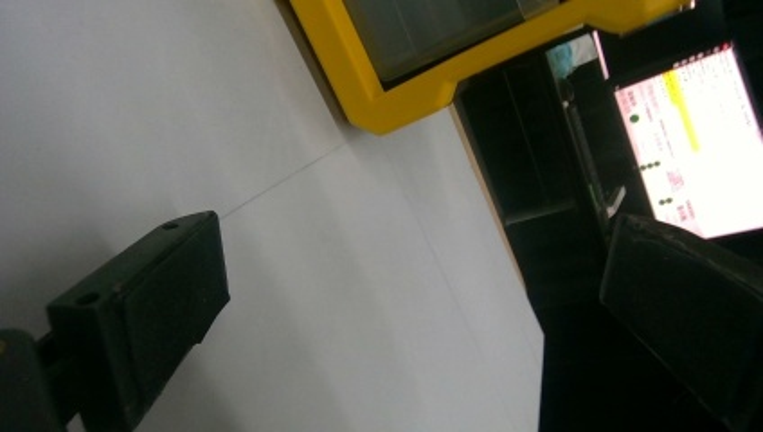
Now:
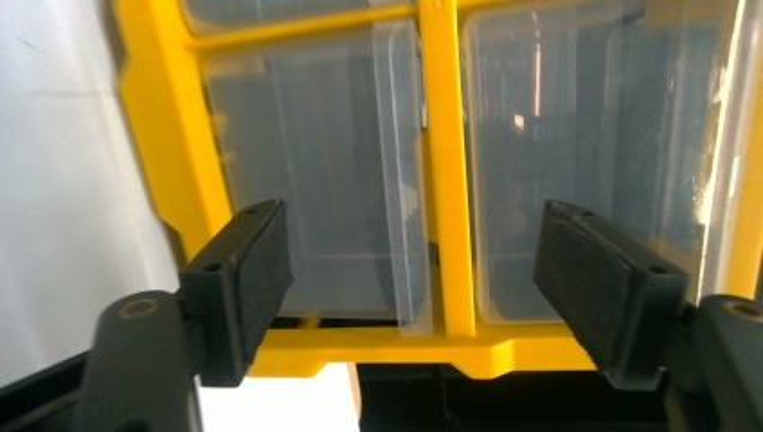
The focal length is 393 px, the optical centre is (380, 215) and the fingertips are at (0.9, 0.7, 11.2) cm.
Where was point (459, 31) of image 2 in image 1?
out of view
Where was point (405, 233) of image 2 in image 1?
out of view
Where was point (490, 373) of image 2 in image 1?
[645, 11]
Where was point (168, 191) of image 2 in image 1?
out of view
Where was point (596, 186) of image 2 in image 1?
out of view
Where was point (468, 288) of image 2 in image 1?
out of view
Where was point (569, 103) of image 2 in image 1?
out of view
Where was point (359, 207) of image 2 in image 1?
out of view
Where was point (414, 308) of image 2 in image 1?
out of view
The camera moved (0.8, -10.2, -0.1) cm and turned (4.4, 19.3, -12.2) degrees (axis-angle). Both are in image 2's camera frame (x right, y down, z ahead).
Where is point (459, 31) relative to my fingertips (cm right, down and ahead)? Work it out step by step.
Same point in image 1: out of view, so can't triangulate
Depth ≈ 12.6 cm
Right of the camera = (x - centre x) × depth / focal length = (459 - 380) × 12.6 / 393 = 2.5 cm
Down from the camera = (y - centre y) × depth / focal length = (31 - 215) × 12.6 / 393 = -5.9 cm
Offset = (right, down, depth) - fingertips = (2.5, -5.9, 12.6) - (0.9, 0.7, 11.2) = (1.6, -6.6, 1.4) cm
Would closing now pinch that exact spot? no
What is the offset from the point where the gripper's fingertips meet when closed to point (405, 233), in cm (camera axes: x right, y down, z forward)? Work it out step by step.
Same point in image 1: out of view, so can't triangulate
Depth ≈ 14.5 cm
Right of the camera = (x - centre x) × depth / focal length = (405 - 380) × 14.5 / 393 = 0.9 cm
Down from the camera = (y - centre y) × depth / focal length = (233 - 215) × 14.5 / 393 = 0.7 cm
Offset = (right, down, depth) - fingertips = (0.9, 0.7, 14.5) - (0.9, 0.7, 11.2) = (0.0, 0.0, 3.3) cm
Would closing now pinch that exact spot? no
